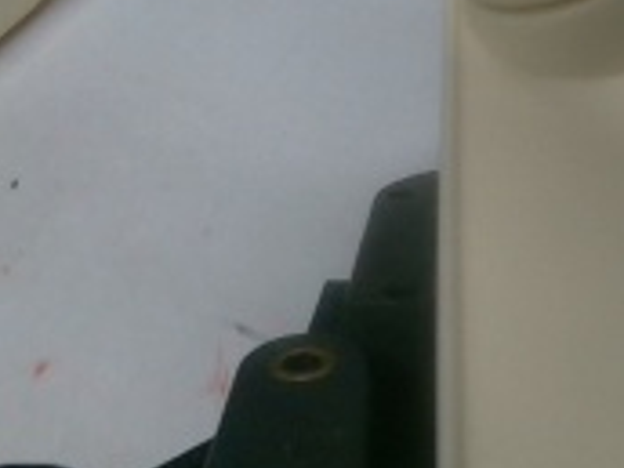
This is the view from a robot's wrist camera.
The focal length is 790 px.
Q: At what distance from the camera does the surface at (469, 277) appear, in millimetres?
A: Estimated at 79 millimetres.
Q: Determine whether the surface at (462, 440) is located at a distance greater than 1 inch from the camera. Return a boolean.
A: true
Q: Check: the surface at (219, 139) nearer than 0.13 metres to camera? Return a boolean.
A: false
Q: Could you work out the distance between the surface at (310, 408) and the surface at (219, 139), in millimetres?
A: Best guess: 161 millimetres.
